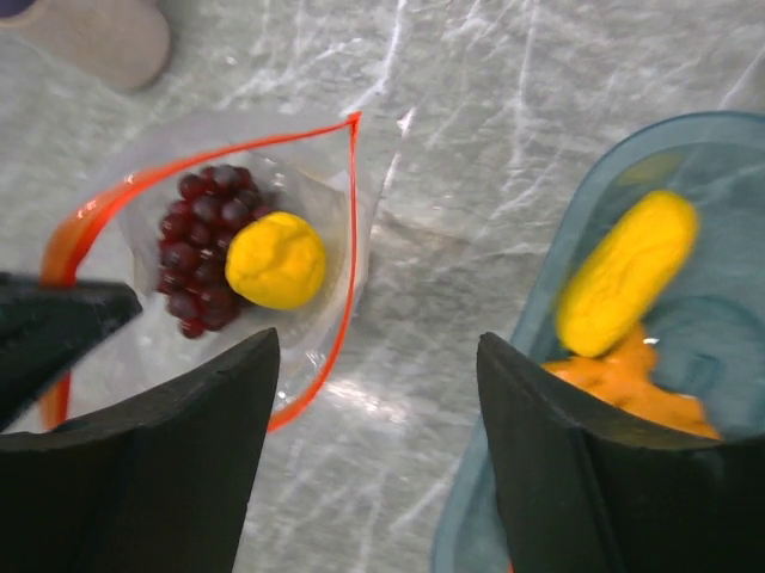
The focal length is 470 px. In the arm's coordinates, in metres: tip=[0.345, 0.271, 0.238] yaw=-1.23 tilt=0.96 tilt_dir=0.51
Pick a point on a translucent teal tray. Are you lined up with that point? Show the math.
Translucent teal tray: pixel (686, 143)
Spot straight below the gripper: (454, 325)
Error right in the picture ≈ 0.141 m
Error up in the picture ≈ 0.104 m
Picture right, in the arm's axes = (cos(yaw), sin(yaw)) = (cos(-1.23), sin(-1.23)) = (0.334, -0.942)
Picture up, in the arm's axes = (-sin(yaw), cos(yaw)) = (0.942, 0.334)
Move = error right · picture right + error up · picture up = 0.141 · (0.334, -0.942) + 0.104 · (0.942, 0.334) = (0.145, -0.098) m
New position = tip + move = (0.345, 0.271) + (0.145, -0.098) = (0.490, 0.173) m
Length of the move = √(0.145² + (-0.098)²) = 0.175 m
Lined up (within 0.02 m)? 0.175 ≥ 0.02, so no
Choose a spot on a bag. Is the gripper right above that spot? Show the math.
Bag: pixel (299, 166)
Spot straight below the gripper: (454, 325)
Error right in the picture ≈ -0.130 m
Error up in the picture ≈ 0.135 m
Picture right, in the arm's axes = (cos(yaw), sin(yaw)) = (cos(-1.23), sin(-1.23)) = (0.334, -0.942)
Picture up, in the arm's axes = (-sin(yaw), cos(yaw)) = (0.942, 0.334)
Move = error right · picture right + error up · picture up = -0.130 · (0.334, -0.942) + 0.135 · (0.942, 0.334) = (0.084, 0.168) m
New position = tip + move = (0.345, 0.271) + (0.084, 0.168) = (0.429, 0.439) m
Length of the move = √(0.084² + 0.168²) = 0.188 m
Lined up (within 0.02 m)? 0.188 ≥ 0.02, so no
